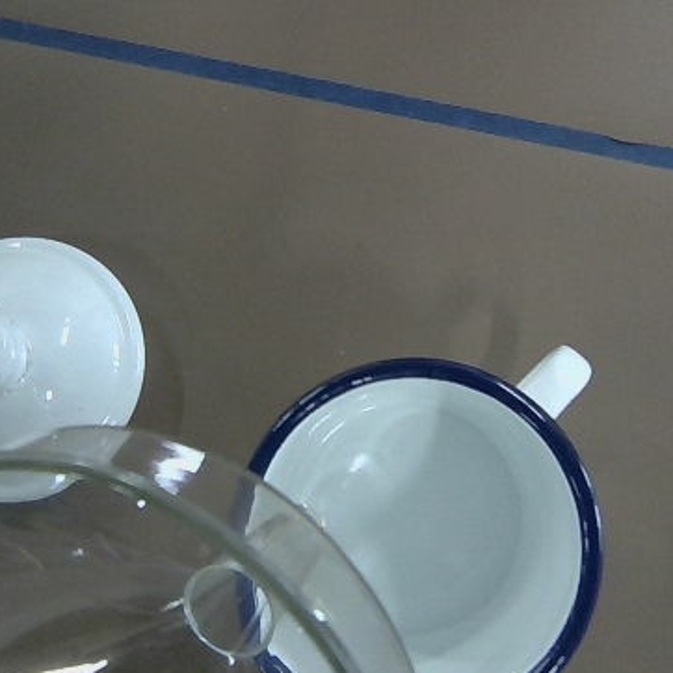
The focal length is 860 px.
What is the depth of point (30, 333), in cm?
34.9
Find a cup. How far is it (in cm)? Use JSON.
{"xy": [439, 469], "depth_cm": 29.0}
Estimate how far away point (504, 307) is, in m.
0.36
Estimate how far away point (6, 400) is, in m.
0.34
